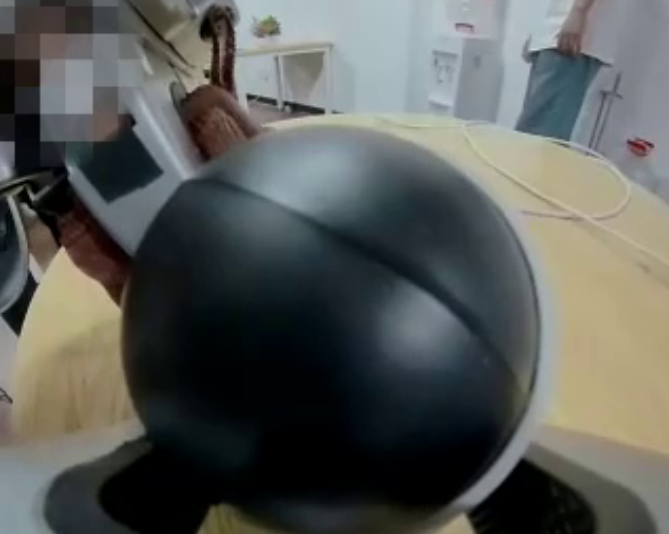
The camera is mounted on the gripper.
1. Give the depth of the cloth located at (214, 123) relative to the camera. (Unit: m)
0.092
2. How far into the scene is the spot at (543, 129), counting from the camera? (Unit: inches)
38.8
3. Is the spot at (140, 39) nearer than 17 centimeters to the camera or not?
yep
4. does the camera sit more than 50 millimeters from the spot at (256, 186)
yep
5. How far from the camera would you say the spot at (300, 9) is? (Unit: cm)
220.2
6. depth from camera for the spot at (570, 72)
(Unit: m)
0.825
